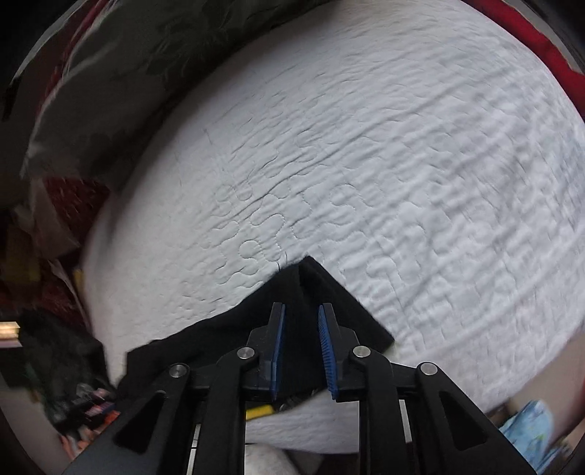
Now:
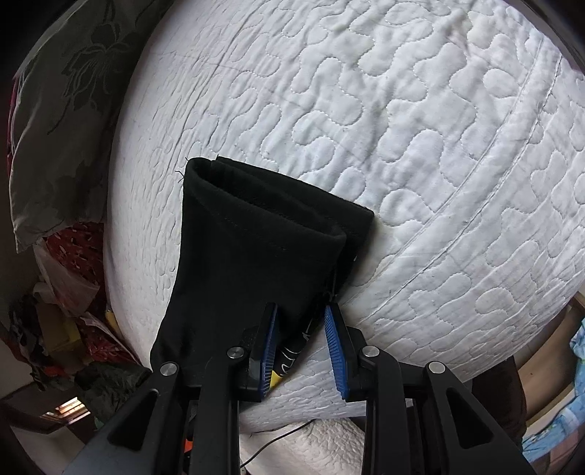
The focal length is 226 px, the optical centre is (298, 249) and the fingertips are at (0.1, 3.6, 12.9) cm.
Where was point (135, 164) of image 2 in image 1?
[193, 179]
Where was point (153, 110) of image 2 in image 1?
[237, 142]
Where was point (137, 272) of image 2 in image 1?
[147, 271]
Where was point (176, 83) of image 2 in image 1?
[274, 135]
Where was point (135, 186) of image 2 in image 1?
[185, 201]
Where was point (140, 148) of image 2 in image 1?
[206, 168]
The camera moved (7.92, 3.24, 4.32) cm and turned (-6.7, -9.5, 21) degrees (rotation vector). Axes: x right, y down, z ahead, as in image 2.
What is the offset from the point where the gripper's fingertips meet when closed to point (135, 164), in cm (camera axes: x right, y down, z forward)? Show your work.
Match in image 1: (193, 179)
Lens distortion: too large to triangulate
Depth by eye ≈ 19.7 cm
Right of the camera ≈ -18.8 cm
Down from the camera ≈ -9.9 cm
From the fingertips = (right, down, depth) - fingertips = (-18.8, -9.9, 19.7) - (0.1, 3.6, 12.9) = (-18.9, -13.5, 6.8) cm
Between the fingers? no
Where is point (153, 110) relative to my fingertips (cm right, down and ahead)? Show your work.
Match in image 1: (237, 142)
Lens distortion: too large to triangulate
Depth by eye ≈ 16.1 cm
Right of the camera ≈ -14.8 cm
Down from the camera ≈ -14.2 cm
From the fingertips = (right, down, depth) - fingertips = (-14.8, -14.2, 16.1) - (0.1, 3.6, 12.9) = (-14.9, -17.8, 3.2) cm
Between the fingers? no
